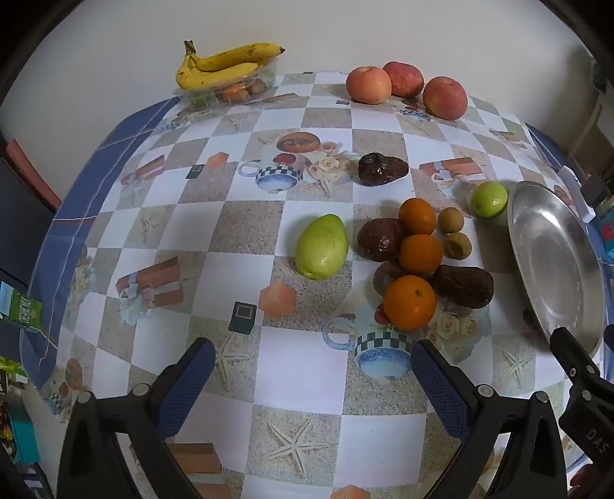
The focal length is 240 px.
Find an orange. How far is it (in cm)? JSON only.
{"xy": [410, 302], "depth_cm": 14.6}
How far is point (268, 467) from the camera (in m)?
0.130
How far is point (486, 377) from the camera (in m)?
0.143
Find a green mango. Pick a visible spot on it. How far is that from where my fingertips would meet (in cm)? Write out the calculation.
Where the fingertips would meet: at (310, 331), depth ≈ 13.1 cm
Green mango: at (322, 243), depth ≈ 16.4 cm
Forward = object depth - fingertip depth = 16.4 - 13.1 = 3.3 cm
Right of the fingertips ≈ 0.9 cm
Down from the fingertips ≈ -5.3 cm
Total distance = √(forward² + right² + down²) = √(3.3² + 0.9² + (-5.3)²) = 6.3 cm
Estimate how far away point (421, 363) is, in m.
0.090
